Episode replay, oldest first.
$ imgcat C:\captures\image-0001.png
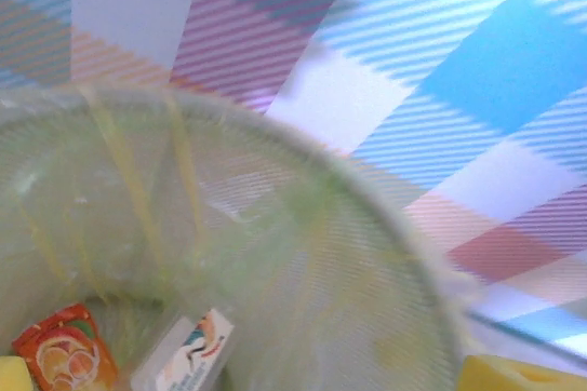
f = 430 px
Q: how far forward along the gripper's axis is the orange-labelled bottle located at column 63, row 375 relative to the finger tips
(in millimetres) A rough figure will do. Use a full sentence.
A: Projected onto the approach axis, the distance from the fingertips to the orange-labelled bottle located at column 63, row 375 comes to 173 millimetres.
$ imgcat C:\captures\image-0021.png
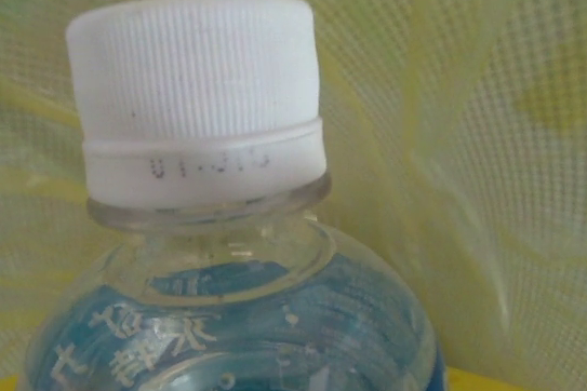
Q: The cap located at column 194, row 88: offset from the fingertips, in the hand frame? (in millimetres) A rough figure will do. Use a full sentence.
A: For the jaws to reach the cap located at column 194, row 88, they need to travel 7 millimetres left, 63 millimetres up and 9 millimetres back.
